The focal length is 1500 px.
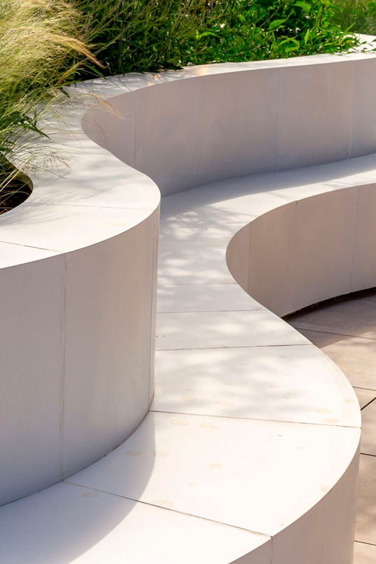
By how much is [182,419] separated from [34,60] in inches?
86.3

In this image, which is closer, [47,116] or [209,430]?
[209,430]

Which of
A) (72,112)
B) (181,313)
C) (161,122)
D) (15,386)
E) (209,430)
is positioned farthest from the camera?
(161,122)

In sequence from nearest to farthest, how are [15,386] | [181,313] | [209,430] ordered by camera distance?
[15,386], [209,430], [181,313]

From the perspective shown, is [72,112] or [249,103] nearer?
[72,112]

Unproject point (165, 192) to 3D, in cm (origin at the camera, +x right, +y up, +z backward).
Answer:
(-16, 63, -1056)

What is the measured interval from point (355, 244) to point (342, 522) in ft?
21.3

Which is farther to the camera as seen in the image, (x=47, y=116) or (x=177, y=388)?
(x=47, y=116)

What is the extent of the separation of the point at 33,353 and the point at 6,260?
0.87 feet

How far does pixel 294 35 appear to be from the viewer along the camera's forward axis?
1416cm

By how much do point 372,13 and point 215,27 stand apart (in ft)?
12.2

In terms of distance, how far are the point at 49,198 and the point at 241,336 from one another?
1503 millimetres

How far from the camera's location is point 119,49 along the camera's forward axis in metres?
10.8

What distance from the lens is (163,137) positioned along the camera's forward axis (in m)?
10.3

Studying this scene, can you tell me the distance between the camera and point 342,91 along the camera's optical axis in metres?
12.3

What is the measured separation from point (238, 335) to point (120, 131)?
335cm

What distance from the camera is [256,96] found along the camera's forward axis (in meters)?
11.4

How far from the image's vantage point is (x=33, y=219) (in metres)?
4.82

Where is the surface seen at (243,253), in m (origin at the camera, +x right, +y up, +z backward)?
(0.34, 0.17, -9.24)

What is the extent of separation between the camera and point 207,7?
518 inches

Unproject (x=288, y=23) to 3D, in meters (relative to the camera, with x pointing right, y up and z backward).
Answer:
(0.94, 2.42, -14.04)

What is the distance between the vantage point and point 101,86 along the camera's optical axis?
1002 cm

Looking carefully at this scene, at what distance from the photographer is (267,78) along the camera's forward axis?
11469 millimetres
